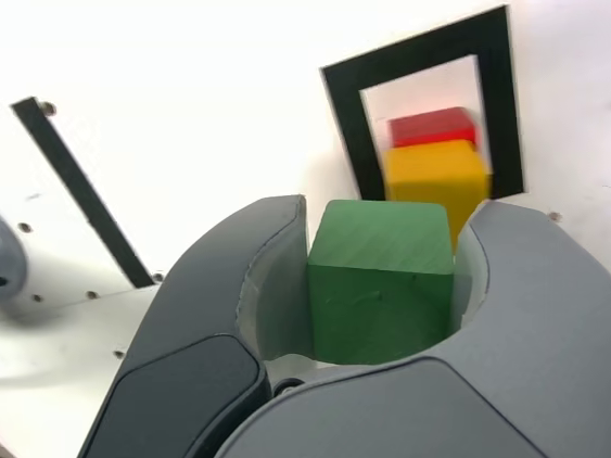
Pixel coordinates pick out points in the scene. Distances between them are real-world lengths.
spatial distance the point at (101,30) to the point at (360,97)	15 cm
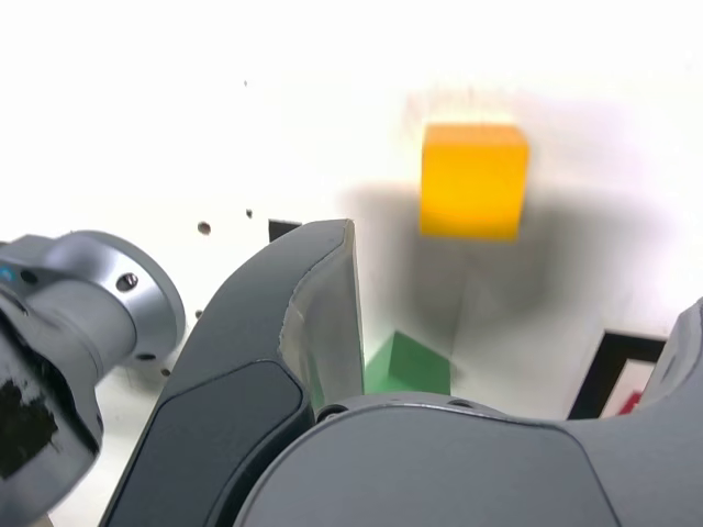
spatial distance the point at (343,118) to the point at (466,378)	17 cm
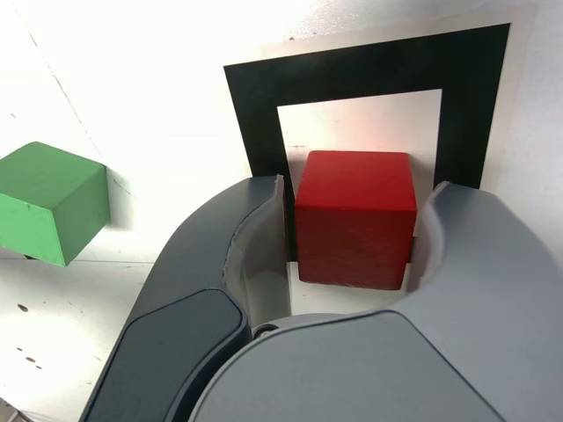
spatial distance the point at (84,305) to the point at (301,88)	25 cm
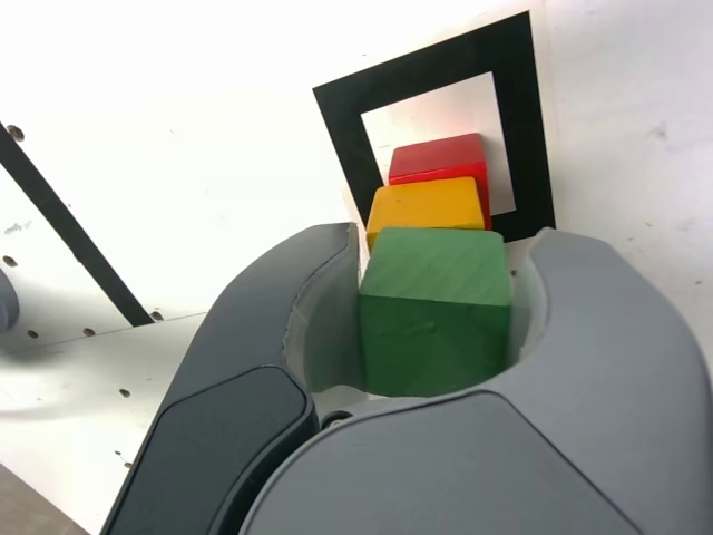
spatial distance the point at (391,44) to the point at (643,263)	17 cm
